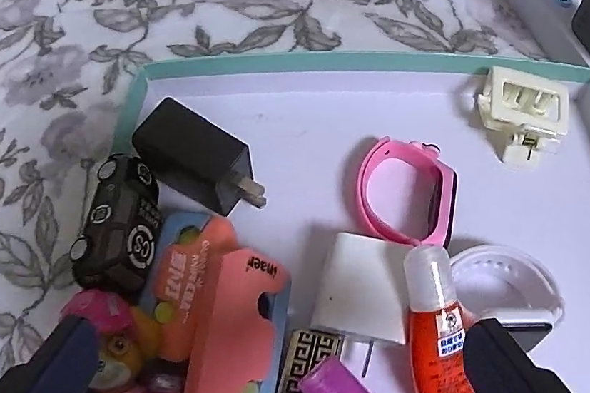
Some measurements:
(1) Suppose a coordinate system puts the pup figurine at a lower x than the orange card at (232, 322). Toward which image side, right or left, does x increase?
Solution: Right
(2) Packing a shelf left to right in the order shown in the photo, does the orange-and-white bottle at (437, 343) go in after or before the cream clip?
Solution: Before
(3) Suppose this photo were printed on window glass so it reads correctly from indoors. Seen from indoors, is the cream clip to the left or right of the black toy car?
Solution: Right
(4) Which side edge of the image is the white block at (358, 286) not nearer to than the black charger plug, right or left?
Solution: Left
(5) In a top-bottom mirrored copy of this photo, which side shows the orange-and-white bottle at (437, 343), left or right?
Solution: Right
(6) A crop window starts centred on the image; to move it farther from the black toy car, should it slide right or left?
Solution: Right
